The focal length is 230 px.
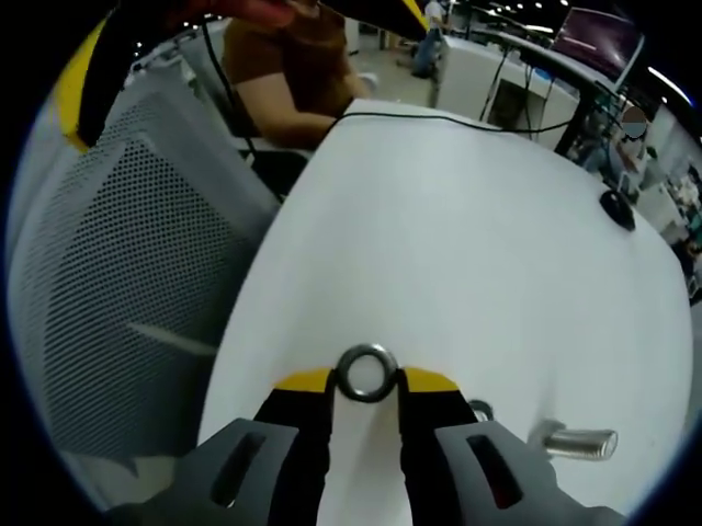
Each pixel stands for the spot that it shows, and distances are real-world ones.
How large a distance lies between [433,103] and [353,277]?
264.4cm

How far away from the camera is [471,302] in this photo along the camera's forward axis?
144mm

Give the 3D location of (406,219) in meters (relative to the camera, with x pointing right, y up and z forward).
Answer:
(0.037, 0.038, 0.177)

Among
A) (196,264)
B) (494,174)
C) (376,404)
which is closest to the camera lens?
(376,404)

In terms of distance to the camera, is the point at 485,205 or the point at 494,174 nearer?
the point at 485,205

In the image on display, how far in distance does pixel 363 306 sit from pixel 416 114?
278 mm

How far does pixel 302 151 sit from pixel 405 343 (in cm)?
44.7

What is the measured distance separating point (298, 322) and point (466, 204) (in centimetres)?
16.7

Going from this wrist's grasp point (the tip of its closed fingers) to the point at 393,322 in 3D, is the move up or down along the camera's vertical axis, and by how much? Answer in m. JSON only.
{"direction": "up", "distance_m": 0.028}

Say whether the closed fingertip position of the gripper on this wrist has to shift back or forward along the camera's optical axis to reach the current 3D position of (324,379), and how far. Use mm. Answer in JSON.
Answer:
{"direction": "back", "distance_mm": 32}

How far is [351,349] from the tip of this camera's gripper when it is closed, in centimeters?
1.8

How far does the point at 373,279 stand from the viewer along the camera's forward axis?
0.154 metres

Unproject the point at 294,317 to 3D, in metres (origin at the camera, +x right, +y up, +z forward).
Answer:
(-0.041, -0.031, 0.144)

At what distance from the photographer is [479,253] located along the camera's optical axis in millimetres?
162

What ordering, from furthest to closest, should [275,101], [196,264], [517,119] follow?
[517,119], [275,101], [196,264]

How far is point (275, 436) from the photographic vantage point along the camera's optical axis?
0.051 meters

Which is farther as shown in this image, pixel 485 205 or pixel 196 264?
pixel 485 205

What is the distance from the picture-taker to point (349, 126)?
0.249 meters

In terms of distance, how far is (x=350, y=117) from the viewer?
0.859ft

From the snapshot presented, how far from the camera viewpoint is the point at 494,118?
5.238ft

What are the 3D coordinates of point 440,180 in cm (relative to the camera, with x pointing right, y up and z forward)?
(7.7, 8.4, 20.0)

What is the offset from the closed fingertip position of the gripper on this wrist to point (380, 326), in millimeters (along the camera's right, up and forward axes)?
(9, 27, 14)

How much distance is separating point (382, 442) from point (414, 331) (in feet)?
0.234

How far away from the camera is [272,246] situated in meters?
0.170

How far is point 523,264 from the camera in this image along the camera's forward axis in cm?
15.7

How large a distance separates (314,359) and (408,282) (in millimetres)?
79

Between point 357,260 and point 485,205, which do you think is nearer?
point 357,260
